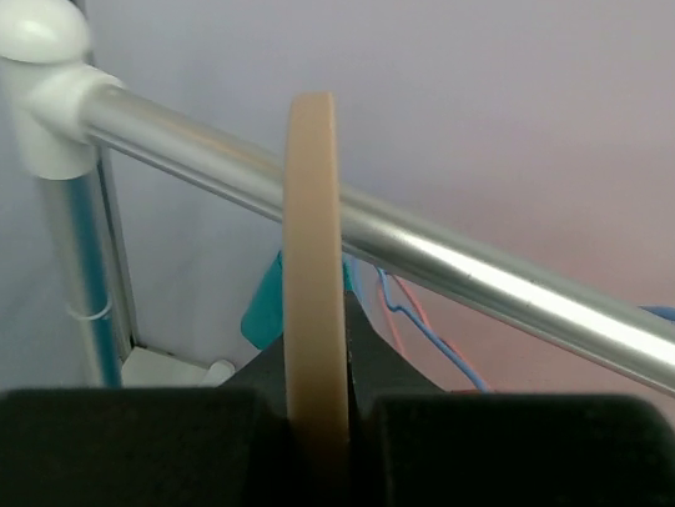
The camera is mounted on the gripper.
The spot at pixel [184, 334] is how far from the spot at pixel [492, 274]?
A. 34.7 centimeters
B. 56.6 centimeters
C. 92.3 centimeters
B

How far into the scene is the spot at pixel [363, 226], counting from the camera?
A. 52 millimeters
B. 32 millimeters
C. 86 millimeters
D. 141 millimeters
D

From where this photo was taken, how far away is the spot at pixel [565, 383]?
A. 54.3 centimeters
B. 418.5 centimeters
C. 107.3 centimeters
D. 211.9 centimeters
A

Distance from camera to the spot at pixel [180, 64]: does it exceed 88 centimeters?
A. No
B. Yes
A

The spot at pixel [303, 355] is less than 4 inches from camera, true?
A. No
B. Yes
B

